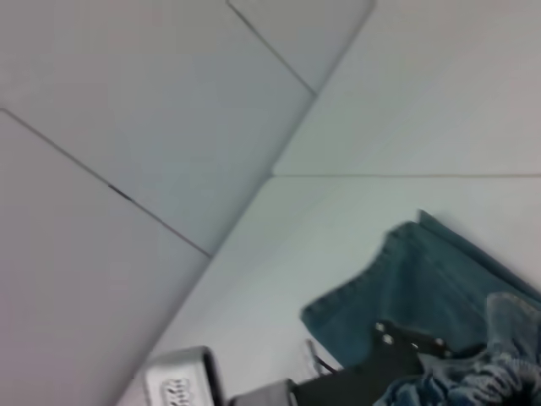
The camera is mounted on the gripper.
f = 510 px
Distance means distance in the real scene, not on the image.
Query: Report the point-to-point distance between pixel x=251, y=316 and pixel x=304, y=106.
Result: About 47.6 cm
Query: Estimate depth: pixel x=289, y=274.
Result: About 72.8 cm
Query: Depth comparison between pixel x=452, y=134 and pixel x=91, y=81: which is farther?
Result: Pixel x=91, y=81
Query: I need to know which is nearer the camera, pixel x=251, y=316 or pixel x=472, y=283.
Result: Pixel x=472, y=283
Query: how much further back is pixel x=304, y=106 compared to pixel x=388, y=112
Result: About 23.7 cm
